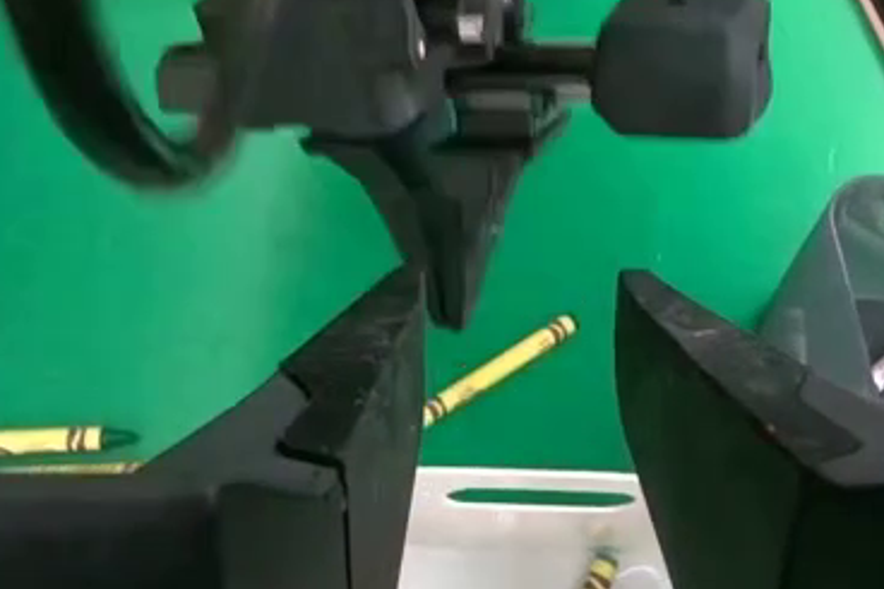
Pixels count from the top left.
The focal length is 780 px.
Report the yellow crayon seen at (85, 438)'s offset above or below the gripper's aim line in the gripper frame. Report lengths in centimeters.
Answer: 13.3 cm down
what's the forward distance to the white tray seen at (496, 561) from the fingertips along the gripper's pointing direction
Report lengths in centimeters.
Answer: ~11.4 cm
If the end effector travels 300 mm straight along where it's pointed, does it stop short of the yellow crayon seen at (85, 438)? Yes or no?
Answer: no
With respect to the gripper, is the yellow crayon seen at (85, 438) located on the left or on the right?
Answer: left
